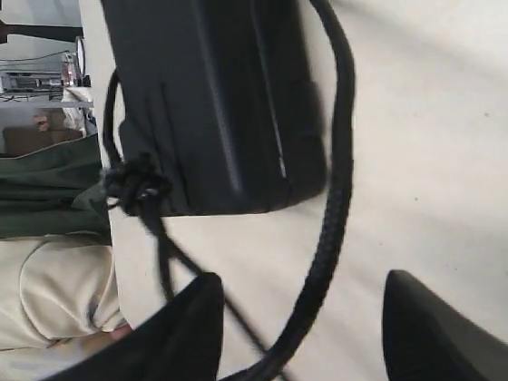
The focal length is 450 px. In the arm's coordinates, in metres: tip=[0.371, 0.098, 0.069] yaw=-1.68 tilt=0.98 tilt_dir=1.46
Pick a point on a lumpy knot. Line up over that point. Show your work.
Lumpy knot: at (135, 185)
Spot straight below the gripper: (494, 247)
Error right in the image ≈ -0.218 m
Error up in the image ≈ -0.027 m, after correcting for the viewing angle (in raw pixels, the point is above the landing spot)
Image right, in the arm's axes = (cos(yaw), sin(yaw)) = (cos(-1.68), sin(-1.68)) = (-0.109, -0.994)
Image up, in the arm's axes = (-sin(yaw), cos(yaw)) = (0.994, -0.109)
Move = error right × image right + error up × image up = -0.218 × (-0.109, -0.994) + (-0.027) × (0.994, -0.109) = (-0.003, 0.220) m
Goal = tip + move = (0.371, 0.098) + (-0.003, 0.220) = (0.368, 0.318) m
Distance to move = √((-0.003)² + 0.220²) = 0.220 m
Lined up before moving (within 0.02 m)? 0.220 ≥ 0.02, so no
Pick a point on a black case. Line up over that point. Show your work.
Black case: at (209, 101)
Spot straight below the gripper: (494, 247)
Error right in the image ≈ -0.125 m
Error up in the image ≈ 0.042 m
Image right, in the arm's axes = (cos(yaw), sin(yaw)) = (cos(-1.68), sin(-1.68)) = (-0.109, -0.994)
Image up, in the arm's axes = (-sin(yaw), cos(yaw)) = (0.994, -0.109)
Move = error right × image right + error up × image up = -0.125 × (-0.109, -0.994) + 0.042 × (0.994, -0.109) = (0.055, 0.120) m
Goal = tip + move = (0.371, 0.098) + (0.055, 0.120) = (0.426, 0.218) m
Distance to move = √(0.055² + 0.120²) = 0.132 m
Lined up before moving (within 0.02 m)? 0.132 ≥ 0.02, so no
